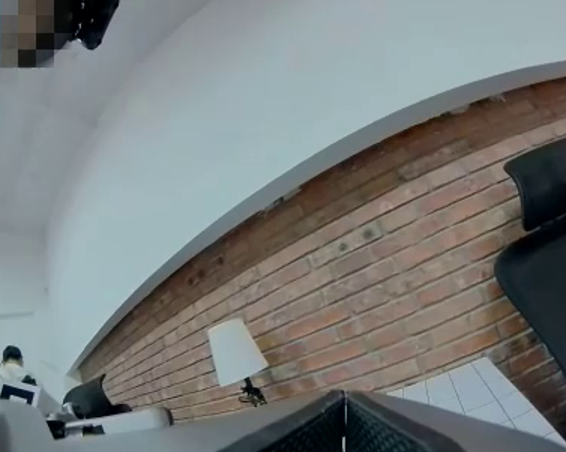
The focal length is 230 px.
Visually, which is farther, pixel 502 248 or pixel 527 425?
pixel 502 248

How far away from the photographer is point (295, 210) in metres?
0.77

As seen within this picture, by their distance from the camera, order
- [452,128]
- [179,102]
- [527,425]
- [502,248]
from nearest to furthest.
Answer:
1. [527,425]
2. [502,248]
3. [452,128]
4. [179,102]

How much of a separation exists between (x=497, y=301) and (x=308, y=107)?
766 millimetres

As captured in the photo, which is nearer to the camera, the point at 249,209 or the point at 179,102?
the point at 249,209

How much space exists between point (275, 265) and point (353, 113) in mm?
513

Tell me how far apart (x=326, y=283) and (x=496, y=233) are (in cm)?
51.6

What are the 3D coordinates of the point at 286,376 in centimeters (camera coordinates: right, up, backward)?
(-1.1, -49.4, -65.9)

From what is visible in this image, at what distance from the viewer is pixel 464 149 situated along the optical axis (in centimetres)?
54.4

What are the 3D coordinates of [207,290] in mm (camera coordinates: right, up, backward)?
(-309, -246, -902)

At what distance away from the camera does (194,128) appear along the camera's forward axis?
92.4 cm

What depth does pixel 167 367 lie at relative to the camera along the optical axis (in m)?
0.98

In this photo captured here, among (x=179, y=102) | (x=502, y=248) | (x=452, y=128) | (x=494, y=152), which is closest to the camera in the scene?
(x=502, y=248)

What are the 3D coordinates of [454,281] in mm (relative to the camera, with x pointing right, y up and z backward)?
(449, -129, -478)

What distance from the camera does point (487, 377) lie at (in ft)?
0.92

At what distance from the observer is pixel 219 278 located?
879 mm

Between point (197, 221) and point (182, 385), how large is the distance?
0.78 metres

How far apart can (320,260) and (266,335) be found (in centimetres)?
32.3

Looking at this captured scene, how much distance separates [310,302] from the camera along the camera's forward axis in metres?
0.67

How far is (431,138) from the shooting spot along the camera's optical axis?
0.60 m

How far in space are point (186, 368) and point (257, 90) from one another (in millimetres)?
1149

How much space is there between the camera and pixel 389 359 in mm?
511

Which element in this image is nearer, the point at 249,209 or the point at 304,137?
the point at 304,137
